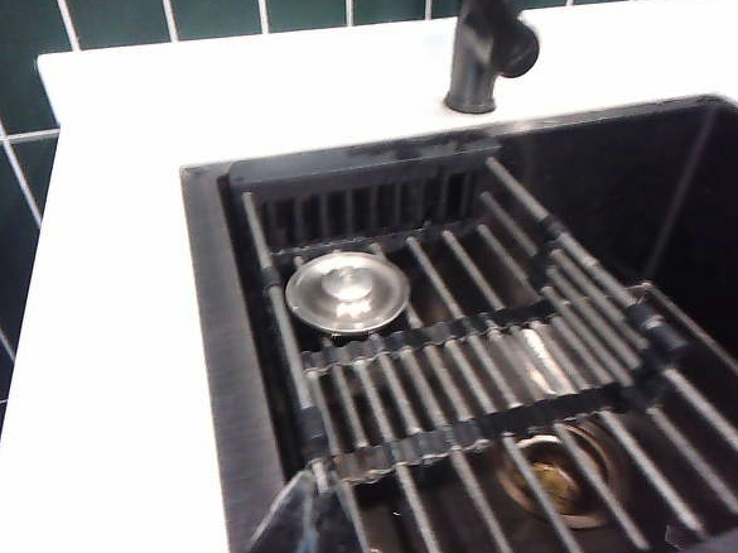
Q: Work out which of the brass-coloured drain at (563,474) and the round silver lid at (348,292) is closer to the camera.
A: the round silver lid
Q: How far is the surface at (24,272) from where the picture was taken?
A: about 0.55 metres
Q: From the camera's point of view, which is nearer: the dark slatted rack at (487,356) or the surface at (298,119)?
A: the dark slatted rack at (487,356)
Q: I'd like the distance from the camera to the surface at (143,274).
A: about 0.33 metres
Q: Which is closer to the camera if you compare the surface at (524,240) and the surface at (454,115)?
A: the surface at (524,240)
